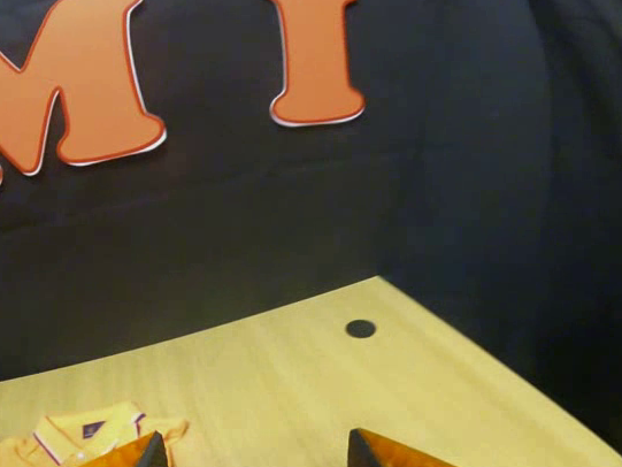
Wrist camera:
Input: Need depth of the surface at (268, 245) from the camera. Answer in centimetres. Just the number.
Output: 63.9
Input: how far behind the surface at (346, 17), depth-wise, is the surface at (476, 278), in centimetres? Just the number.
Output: 21.9
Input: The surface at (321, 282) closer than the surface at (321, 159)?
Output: No
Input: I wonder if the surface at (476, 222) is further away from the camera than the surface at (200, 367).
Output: Yes
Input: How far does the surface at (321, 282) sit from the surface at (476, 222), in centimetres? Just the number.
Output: 35.3
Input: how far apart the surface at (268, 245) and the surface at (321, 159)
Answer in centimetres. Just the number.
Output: 19.3
